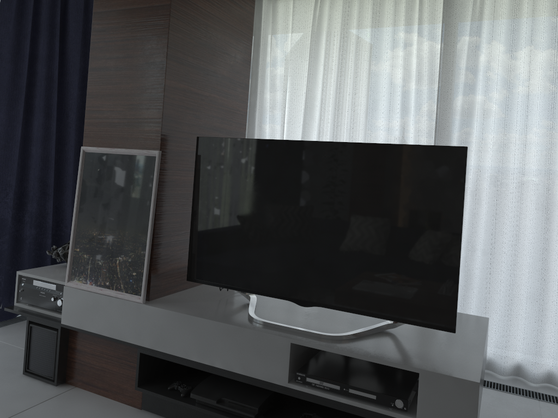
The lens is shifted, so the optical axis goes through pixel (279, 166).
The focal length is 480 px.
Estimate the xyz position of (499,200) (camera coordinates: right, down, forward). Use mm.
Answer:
(1344, 207, 2929)

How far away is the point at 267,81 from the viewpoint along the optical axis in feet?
12.3

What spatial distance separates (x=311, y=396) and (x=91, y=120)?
1663mm

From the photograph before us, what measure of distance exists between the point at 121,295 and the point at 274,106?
1.93 m

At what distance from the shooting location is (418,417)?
5.41ft

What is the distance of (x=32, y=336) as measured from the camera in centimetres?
249

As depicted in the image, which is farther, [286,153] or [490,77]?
[490,77]

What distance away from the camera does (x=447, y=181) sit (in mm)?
1835

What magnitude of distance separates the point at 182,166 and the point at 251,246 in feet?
1.83

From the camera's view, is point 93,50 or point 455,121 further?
point 455,121

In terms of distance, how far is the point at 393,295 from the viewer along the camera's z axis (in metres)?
1.90

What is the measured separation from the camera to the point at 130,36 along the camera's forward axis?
2.35 meters

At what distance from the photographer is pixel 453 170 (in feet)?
6.00

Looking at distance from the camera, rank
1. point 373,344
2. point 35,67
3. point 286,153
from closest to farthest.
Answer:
point 373,344 → point 286,153 → point 35,67

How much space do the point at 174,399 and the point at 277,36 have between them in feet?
8.63

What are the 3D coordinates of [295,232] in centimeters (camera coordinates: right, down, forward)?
(7, 29, 210)

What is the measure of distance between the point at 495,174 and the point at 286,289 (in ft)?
5.35

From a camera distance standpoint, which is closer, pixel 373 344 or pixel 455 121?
pixel 373 344

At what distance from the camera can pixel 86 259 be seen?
237 cm

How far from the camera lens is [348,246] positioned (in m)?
1.99

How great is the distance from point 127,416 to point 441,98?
8.31ft

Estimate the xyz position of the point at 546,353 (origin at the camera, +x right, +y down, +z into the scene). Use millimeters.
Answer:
(1570, 1102, 2827)

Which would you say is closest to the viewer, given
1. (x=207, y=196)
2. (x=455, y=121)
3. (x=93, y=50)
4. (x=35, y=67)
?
(x=207, y=196)
